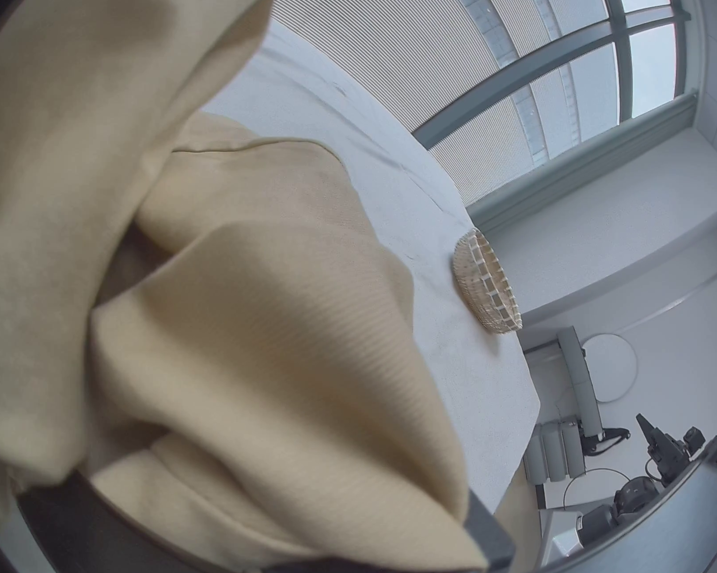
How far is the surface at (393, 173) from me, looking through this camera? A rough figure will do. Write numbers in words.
forty-seven centimetres

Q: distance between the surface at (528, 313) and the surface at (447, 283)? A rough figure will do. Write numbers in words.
one hundred sixty-four centimetres

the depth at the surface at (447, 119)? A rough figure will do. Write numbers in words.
one hundred five centimetres

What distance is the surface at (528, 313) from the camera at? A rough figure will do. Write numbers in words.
one hundred fifty-three centimetres

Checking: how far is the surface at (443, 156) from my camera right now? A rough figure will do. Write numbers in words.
one hundred twenty-five centimetres

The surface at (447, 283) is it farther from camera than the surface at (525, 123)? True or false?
false

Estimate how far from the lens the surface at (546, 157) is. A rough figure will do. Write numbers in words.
one hundred nineteen centimetres

